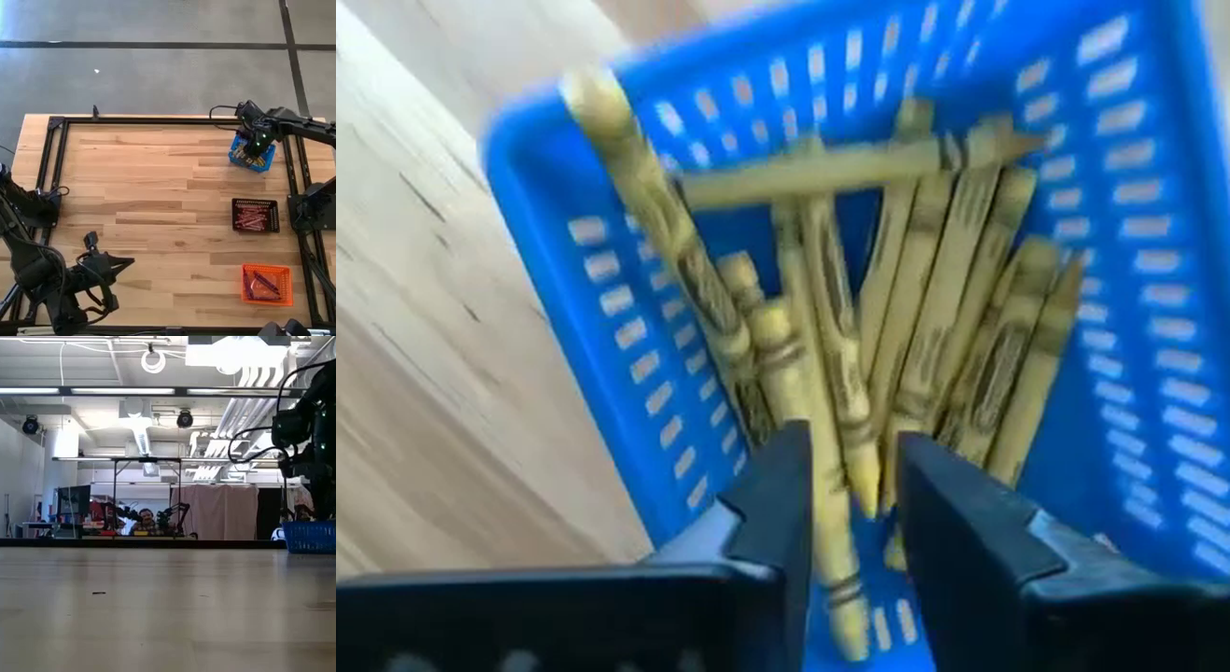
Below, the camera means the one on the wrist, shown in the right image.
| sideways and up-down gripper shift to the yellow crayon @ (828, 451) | left by 0.007 m, down by 0.009 m |
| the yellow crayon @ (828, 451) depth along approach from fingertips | 0.014 m |
